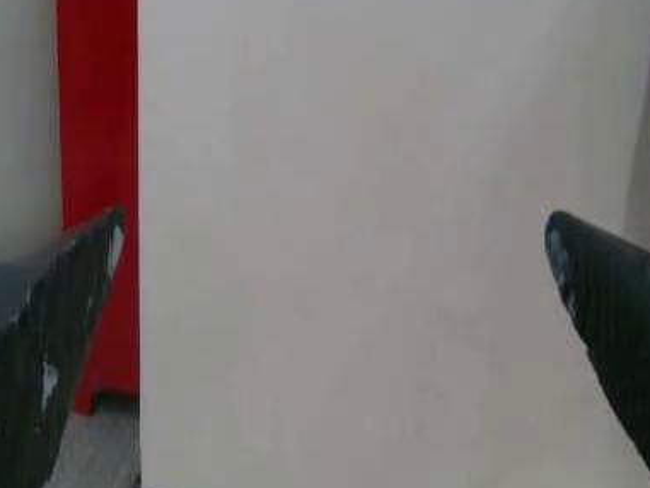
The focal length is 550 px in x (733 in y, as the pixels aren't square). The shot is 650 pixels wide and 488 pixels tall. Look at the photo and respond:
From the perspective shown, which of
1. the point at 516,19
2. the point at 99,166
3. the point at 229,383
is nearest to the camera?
the point at 516,19

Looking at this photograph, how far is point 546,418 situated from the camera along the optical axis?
499 mm

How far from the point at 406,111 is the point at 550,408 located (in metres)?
0.233

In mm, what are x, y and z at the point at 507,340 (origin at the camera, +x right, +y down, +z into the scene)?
(157, 62, 488)

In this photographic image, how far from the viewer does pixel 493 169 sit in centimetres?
45.5

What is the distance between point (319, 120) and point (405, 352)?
17.4 cm

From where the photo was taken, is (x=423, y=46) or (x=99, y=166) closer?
(x=423, y=46)

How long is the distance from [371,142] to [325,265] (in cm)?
9.3

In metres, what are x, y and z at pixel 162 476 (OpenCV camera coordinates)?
(-0.174, 0.188, 0.586)

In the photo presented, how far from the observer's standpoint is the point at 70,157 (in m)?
0.687

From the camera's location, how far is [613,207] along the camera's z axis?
44.8 centimetres

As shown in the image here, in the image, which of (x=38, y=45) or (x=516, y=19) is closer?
(x=516, y=19)

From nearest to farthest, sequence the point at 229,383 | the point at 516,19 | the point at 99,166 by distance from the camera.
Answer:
1. the point at 516,19
2. the point at 229,383
3. the point at 99,166

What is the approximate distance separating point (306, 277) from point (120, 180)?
31.3 cm

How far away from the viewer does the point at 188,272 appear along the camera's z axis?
0.522m

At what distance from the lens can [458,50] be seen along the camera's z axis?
1.436ft

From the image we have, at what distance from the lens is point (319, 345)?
516mm

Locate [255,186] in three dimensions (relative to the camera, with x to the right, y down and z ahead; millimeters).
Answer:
(-62, -38, 490)

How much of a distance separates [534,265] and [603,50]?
0.442 feet

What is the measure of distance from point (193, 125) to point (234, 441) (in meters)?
0.242

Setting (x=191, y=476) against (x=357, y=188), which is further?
(x=191, y=476)

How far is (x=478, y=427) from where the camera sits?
51.1 cm

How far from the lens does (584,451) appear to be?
501 millimetres
